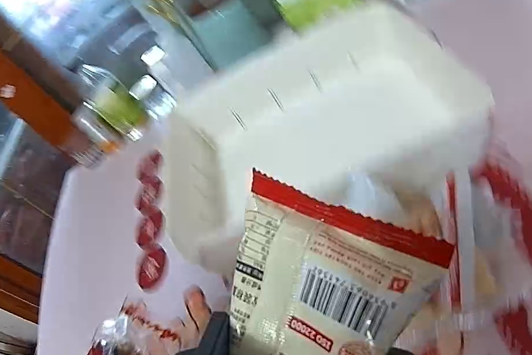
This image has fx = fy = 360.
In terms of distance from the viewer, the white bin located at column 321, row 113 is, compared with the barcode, farther.
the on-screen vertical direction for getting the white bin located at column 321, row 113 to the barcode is down
